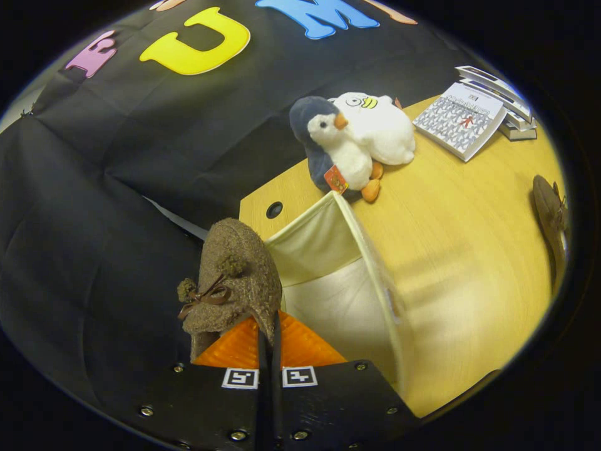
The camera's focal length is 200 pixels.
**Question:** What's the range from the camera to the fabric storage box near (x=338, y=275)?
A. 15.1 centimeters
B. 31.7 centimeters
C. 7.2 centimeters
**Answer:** B

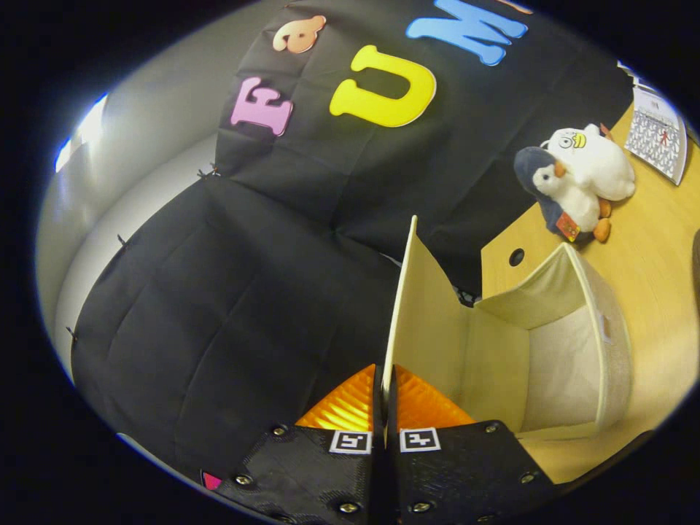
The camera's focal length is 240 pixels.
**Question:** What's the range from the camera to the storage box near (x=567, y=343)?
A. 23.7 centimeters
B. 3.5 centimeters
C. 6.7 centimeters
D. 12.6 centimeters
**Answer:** A

